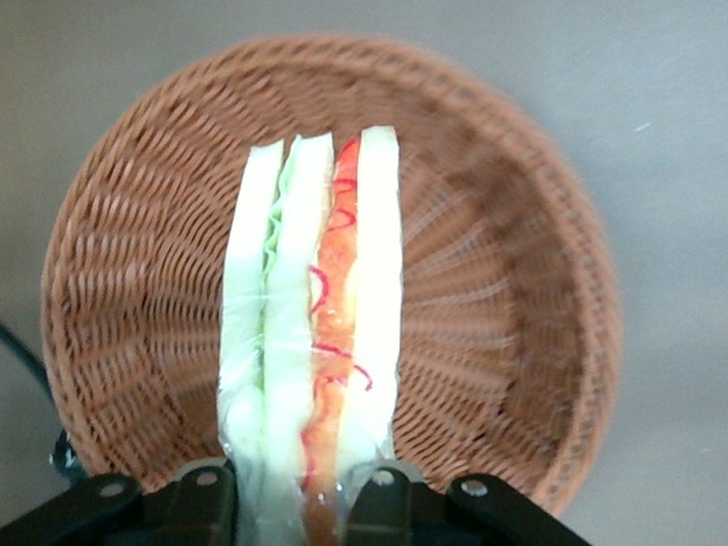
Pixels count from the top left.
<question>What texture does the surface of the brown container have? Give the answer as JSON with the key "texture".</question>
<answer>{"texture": "woven"}</answer>
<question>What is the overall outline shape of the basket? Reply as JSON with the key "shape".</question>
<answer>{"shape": "round"}</answer>
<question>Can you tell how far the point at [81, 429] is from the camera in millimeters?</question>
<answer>285 millimeters.</answer>
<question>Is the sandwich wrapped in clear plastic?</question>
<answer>Yes, the sandwich is in clear plastic wrapping.</answer>
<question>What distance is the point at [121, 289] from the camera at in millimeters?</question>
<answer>304 millimeters.</answer>
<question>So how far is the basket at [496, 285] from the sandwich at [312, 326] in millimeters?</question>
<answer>175 millimeters.</answer>
